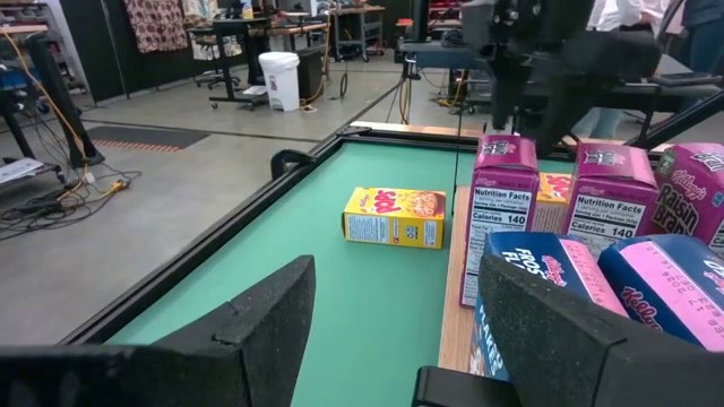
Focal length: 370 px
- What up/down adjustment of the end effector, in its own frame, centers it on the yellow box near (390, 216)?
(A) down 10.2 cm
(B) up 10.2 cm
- (A) down 10.2 cm
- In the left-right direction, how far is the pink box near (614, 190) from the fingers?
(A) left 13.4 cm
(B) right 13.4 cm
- (B) right 13.4 cm
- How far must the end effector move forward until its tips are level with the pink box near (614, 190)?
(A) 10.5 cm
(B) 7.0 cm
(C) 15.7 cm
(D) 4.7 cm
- (A) 10.5 cm
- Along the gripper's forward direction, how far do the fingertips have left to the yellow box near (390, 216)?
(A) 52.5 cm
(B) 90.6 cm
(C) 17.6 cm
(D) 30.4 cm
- (D) 30.4 cm
